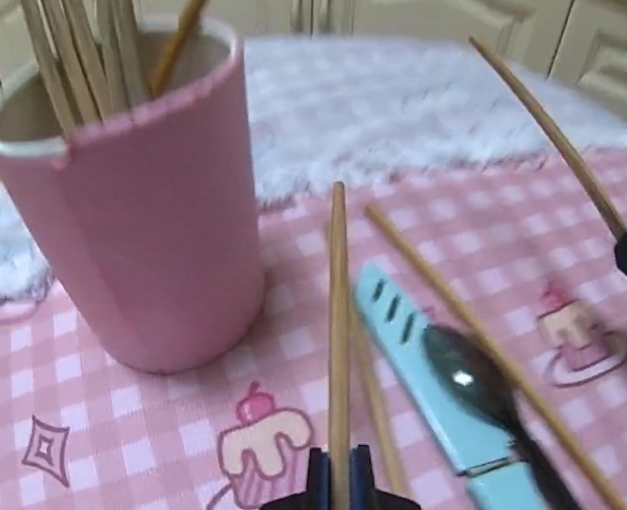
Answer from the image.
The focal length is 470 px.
- Tell me how far into the scene the light blue knife at pixel <405, 332> sits, measured from the camera. Answer in a sentence.
- In this image, the depth of the light blue knife at pixel <405, 332> is roughly 181 mm.
- Checking: how far is the pink checked tablecloth at pixel <104, 445> from my camera right now? Answer in a sentence.
- Seen from the camera, the pink checked tablecloth at pixel <104, 445> lies at a depth of 154 mm.
- Does the dark spoon at pixel <461, 370> lie beyond 380 mm of the camera?
- nope
- Report the depth value at the pink cup at pixel <148, 225>. Answer in a sentence.
- The distance between the lens and the pink cup at pixel <148, 225> is 120 mm.
- how about point <130, 427>, is it farther than 80 mm from the camera
- yep
- Looking at this photo, what's the depth of point <6, 472>? Tell me briefly.
- The picture puts point <6, 472> at a depth of 143 mm.
- What's the depth of point <354, 37> in this frame? Tell me briefly.
- Point <354, 37> lies at roughly 377 mm from the camera.
- Ranking point <432, 316> and point <514, 174> by distance from the camera, which comes out farther? Answer in a sentence.
- Of point <432, 316> and point <514, 174>, the one with the larger depth is point <514, 174>.
